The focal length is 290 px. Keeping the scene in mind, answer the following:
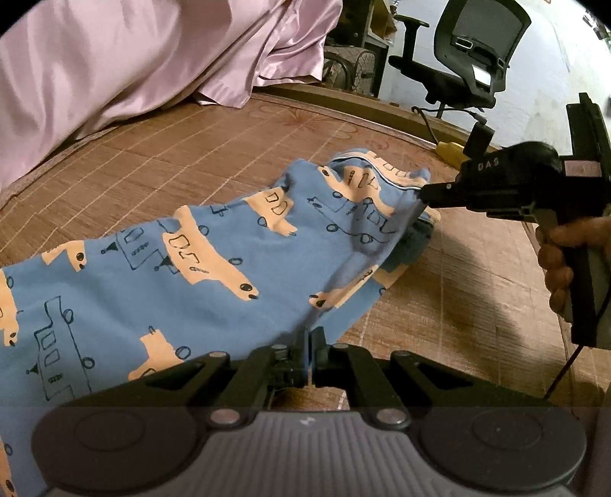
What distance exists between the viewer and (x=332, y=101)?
20.29 inches

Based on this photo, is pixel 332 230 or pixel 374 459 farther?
pixel 332 230

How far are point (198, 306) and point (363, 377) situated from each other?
12.2cm

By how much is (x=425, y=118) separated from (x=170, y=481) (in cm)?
59.1

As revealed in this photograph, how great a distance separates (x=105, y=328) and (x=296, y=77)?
0.58m

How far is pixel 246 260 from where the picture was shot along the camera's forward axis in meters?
0.20

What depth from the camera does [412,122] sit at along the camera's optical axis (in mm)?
488

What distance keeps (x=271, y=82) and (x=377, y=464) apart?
642 mm

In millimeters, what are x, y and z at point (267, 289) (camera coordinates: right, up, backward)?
(-27, -18, -188)

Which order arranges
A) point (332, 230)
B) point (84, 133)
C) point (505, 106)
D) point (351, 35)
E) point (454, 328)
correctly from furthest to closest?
1. point (505, 106)
2. point (351, 35)
3. point (84, 133)
4. point (332, 230)
5. point (454, 328)

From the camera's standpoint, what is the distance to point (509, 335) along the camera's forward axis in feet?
0.65

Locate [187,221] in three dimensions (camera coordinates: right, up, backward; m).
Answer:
(-0.092, 0.031, -0.201)

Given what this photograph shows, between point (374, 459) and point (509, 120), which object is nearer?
point (374, 459)

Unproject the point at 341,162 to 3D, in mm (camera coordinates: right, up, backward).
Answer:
(35, 102, -277)

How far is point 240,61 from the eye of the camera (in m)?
0.43

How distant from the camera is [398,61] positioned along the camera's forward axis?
98.2 centimetres

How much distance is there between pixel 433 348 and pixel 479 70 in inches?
48.27

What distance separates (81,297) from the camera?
147 mm

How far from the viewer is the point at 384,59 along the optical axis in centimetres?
139.3

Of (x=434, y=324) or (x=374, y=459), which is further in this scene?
(x=434, y=324)

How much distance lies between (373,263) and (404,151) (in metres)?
0.31

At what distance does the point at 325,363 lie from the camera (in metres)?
0.10

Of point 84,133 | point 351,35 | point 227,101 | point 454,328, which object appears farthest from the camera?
point 351,35
